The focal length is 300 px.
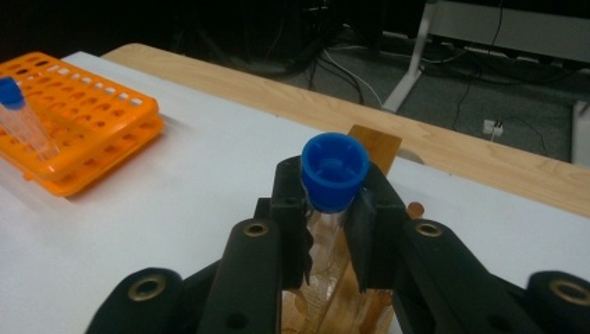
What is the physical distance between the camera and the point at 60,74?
361mm

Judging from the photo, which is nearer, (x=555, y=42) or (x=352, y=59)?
(x=555, y=42)

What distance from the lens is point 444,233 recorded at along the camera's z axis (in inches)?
2.69

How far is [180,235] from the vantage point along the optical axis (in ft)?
0.834

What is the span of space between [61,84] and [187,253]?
0.268 metres

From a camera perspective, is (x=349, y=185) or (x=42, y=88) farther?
(x=42, y=88)

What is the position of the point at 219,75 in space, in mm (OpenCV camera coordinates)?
(-120, -144, 480)

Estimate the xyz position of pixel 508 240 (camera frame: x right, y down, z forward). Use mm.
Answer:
(173, 59, 243)

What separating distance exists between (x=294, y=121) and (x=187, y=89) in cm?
15.7

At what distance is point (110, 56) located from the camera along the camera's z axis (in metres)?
0.538

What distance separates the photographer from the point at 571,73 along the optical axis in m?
1.569

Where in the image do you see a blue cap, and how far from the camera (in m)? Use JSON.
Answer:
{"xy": [334, 170], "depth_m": 0.089}

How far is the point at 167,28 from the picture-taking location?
1414 millimetres

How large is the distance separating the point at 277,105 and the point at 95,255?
0.900ft

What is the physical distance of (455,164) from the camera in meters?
0.330

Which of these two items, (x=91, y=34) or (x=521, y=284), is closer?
(x=521, y=284)

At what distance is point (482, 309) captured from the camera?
47mm

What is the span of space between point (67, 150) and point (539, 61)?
2.129 meters
